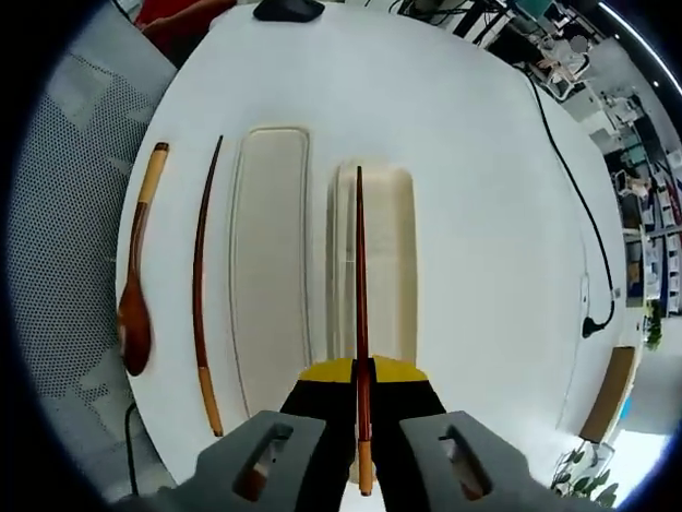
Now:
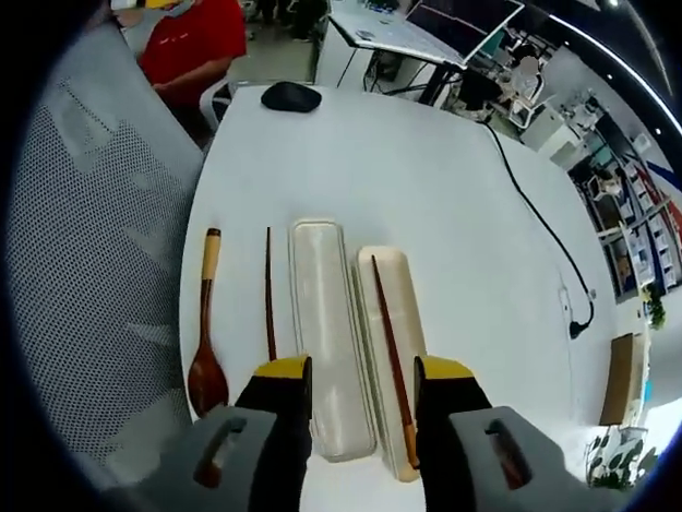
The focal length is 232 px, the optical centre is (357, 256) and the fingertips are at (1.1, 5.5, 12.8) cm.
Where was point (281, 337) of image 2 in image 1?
[211, 271]
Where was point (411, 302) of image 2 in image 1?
[409, 247]
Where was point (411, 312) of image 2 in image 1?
[406, 261]
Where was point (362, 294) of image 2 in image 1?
[336, 225]
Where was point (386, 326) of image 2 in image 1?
[359, 276]
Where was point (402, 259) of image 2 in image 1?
[405, 183]
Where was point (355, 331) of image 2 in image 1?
[304, 273]
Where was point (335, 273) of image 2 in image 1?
[290, 192]
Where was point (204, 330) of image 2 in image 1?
[132, 261]
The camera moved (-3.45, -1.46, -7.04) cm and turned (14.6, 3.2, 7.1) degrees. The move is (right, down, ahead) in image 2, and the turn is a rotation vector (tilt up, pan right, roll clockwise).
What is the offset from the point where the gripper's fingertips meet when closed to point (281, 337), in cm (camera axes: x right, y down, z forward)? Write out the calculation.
Match in image 1: (211, 271)
Lens distortion: too large to triangulate
Depth ~ 19.0 cm
Right of the camera ~ -6.7 cm
Down from the camera ~ 7.3 cm
Offset = (right, down, depth) - fingertips = (-6.7, 7.3, 19.0) - (1.1, 5.5, 12.8) = (-7.8, 1.8, 6.2) cm
If I closed now, would that point be between the fingertips? no
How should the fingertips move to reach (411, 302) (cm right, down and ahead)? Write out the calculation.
Match in image 1: (409, 247)
Lens distortion: too large to triangulate
Depth ~ 21.4 cm
Right of the camera ~ 5.2 cm
Down from the camera ~ 4.5 cm
Offset = (right, down, depth) - fingertips = (5.2, 4.5, 21.4) - (1.1, 5.5, 12.8) = (4.1, -1.0, 8.6) cm
If I closed now, would that point be between the fingertips? no
